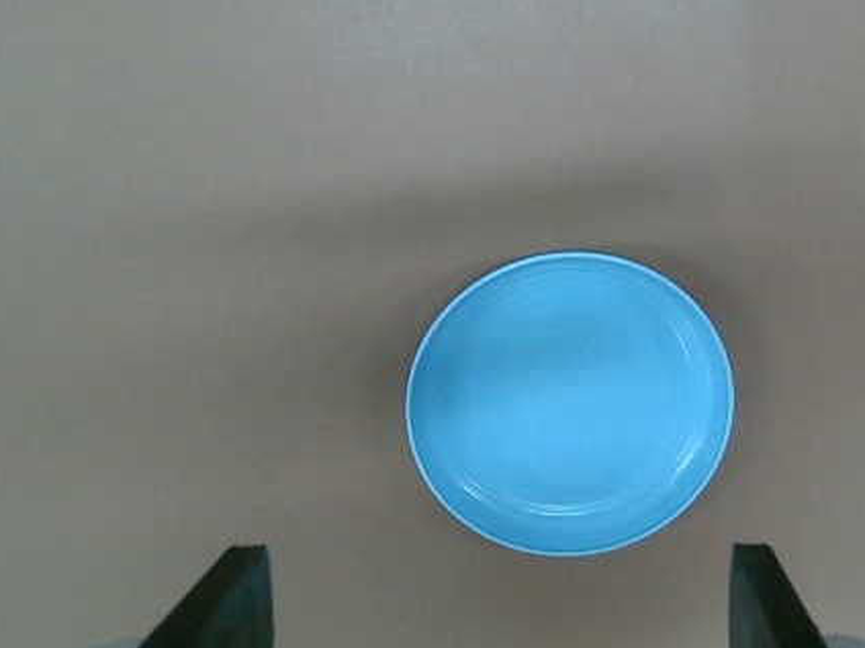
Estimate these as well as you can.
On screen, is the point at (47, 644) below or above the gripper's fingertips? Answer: Below
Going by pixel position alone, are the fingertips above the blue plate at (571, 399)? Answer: No
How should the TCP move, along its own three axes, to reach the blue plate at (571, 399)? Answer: Right by 0.022 m, then down by 0.052 m, then forward by 0.332 m
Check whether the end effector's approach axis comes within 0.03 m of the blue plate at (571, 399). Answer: No
